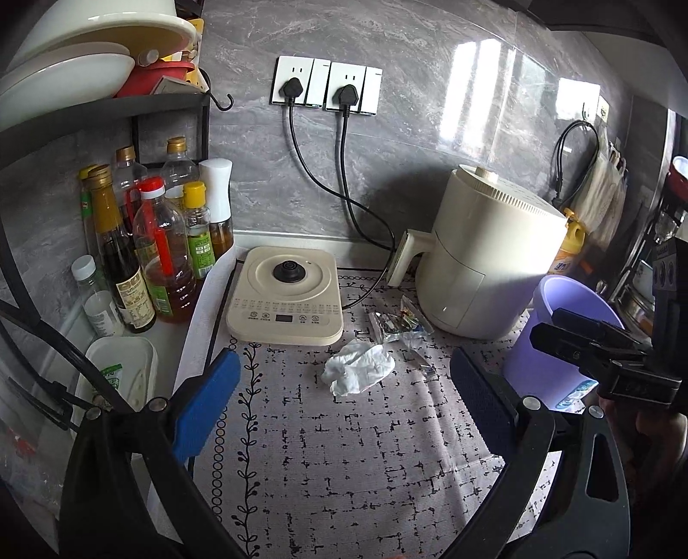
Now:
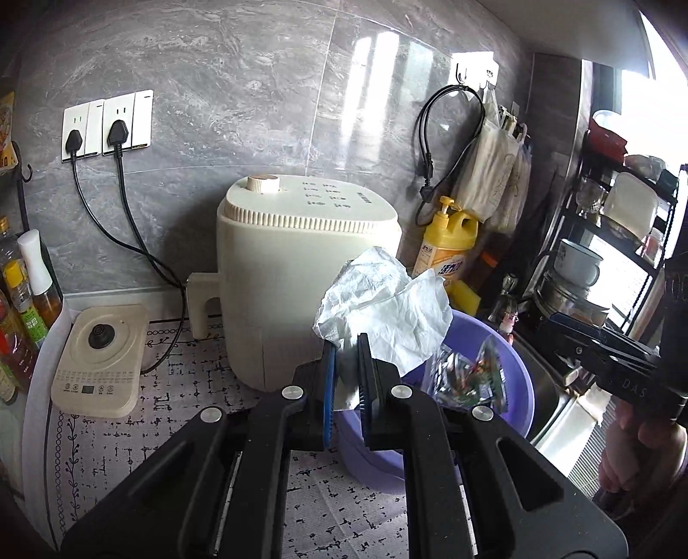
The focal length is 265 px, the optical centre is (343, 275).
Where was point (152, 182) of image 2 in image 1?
[369, 146]
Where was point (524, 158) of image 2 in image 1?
[622, 188]
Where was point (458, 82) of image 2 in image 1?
[583, 118]
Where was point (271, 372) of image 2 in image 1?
[470, 313]
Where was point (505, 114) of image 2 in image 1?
[612, 149]
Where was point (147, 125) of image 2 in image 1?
[375, 98]
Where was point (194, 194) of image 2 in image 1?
[403, 166]
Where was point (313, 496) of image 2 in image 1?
hidden
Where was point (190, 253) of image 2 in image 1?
[386, 214]
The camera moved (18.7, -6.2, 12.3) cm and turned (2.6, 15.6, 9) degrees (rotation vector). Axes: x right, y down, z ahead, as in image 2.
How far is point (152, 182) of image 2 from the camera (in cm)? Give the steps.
In image 1: (369, 146)
Lens distortion: too large to triangulate
Depth by eye: about 30.9 cm
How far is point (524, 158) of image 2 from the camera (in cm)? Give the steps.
In image 1: (622, 188)
Lens distortion: too large to triangulate
Depth by eye: about 49.1 cm
